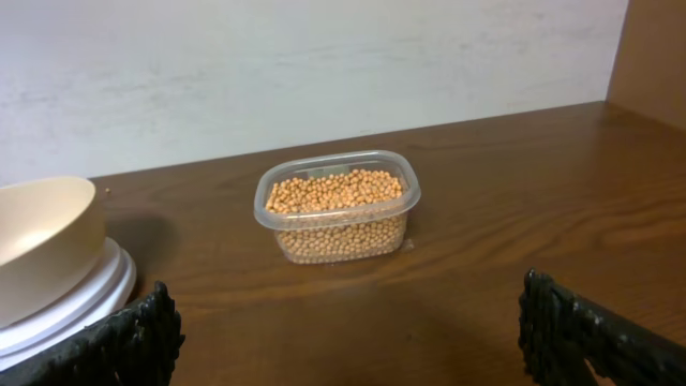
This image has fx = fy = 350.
Q: Project the fingertip-to-bowl at (50, 213) vector onto the approach axis: how long is it (meters)? No need to be exact. Format: JSON
A: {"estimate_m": 0.25}
Q: The bowl at (50, 213) right of the gripper? Format: JSON
A: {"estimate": false}
